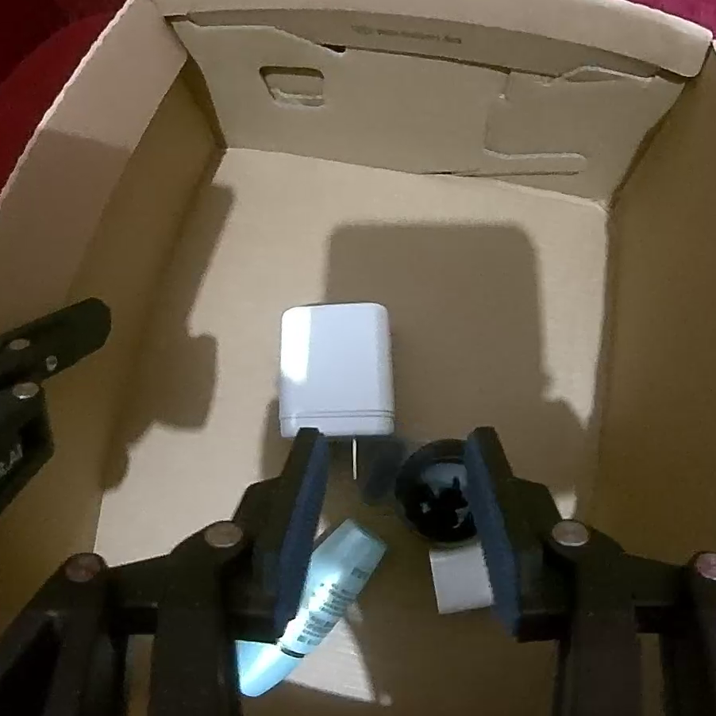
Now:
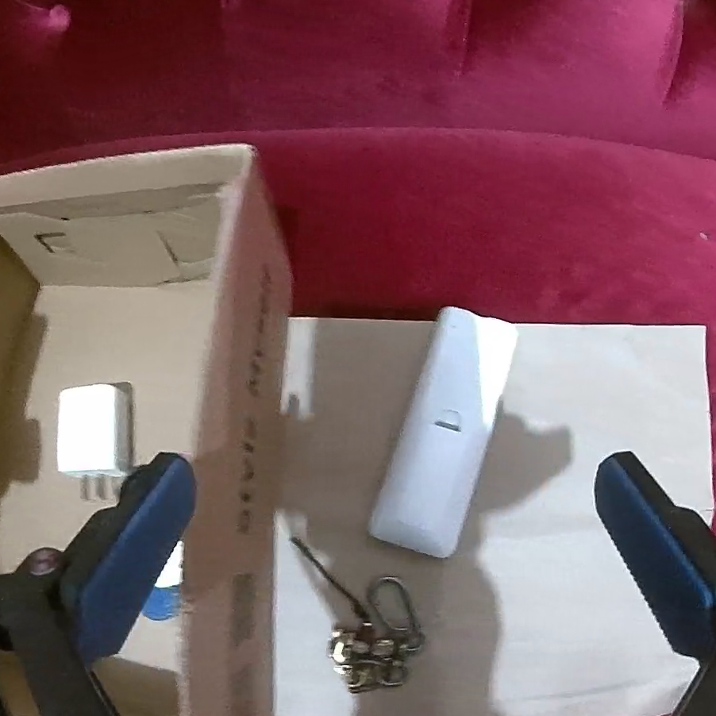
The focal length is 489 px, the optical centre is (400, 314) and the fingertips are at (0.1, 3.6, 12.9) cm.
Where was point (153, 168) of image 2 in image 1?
[549, 6]
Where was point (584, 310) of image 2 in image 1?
out of view
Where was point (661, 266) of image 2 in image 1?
out of view
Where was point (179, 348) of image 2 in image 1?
[467, 265]
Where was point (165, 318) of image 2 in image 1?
[443, 220]
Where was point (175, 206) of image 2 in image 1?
[548, 73]
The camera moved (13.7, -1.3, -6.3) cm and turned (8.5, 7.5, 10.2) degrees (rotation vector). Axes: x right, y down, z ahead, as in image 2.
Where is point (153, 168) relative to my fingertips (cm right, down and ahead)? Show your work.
In image 1: (549, 6)
Lens distortion: too large to triangulate
Estimated depth ≈ 20.7 cm
Right of the camera ≈ -11.9 cm
Down from the camera ≈ -7.0 cm
From the fingertips = (right, down, depth) - fingertips = (-11.9, -7.0, 20.7) - (0.1, 3.6, 12.9) = (-12.0, -10.6, 7.8) cm
Would the fingertips close on that exact spot? no
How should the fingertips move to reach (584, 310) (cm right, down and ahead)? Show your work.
In image 1: out of view, so can't triangulate
Estimated depth ≈ 29.4 cm
Right of the camera ≈ 11.7 cm
Down from the camera ≈ -0.2 cm
From the fingertips = (right, down, depth) - fingertips = (11.7, -0.2, 29.4) - (0.1, 3.6, 12.9) = (11.6, -3.8, 16.5) cm
Would the fingertips close on that exact spot? no
